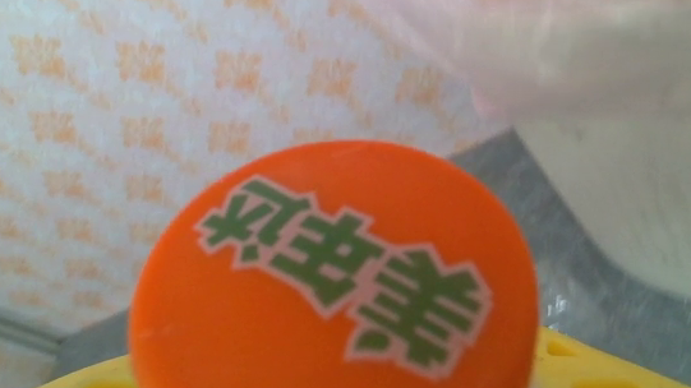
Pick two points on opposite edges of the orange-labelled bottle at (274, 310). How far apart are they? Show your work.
Real size ≈ 4.6 cm
Edge pixels: (132, 310), (537, 310)
Size in pixels = 537 - 132 = 405 px
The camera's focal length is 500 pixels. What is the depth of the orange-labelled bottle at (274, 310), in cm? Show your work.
Distance from the camera = focal length · real size / size in pixels = 500 · 4.6 / 405 = 5.7 cm
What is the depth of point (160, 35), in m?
0.470
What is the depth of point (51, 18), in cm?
45.1
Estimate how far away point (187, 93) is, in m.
0.521
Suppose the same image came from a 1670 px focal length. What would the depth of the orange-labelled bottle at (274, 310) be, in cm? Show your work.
Distance from the camera = focal length · real size / size in pixels = 1670 · 4.6 / 405 = 19.0 cm
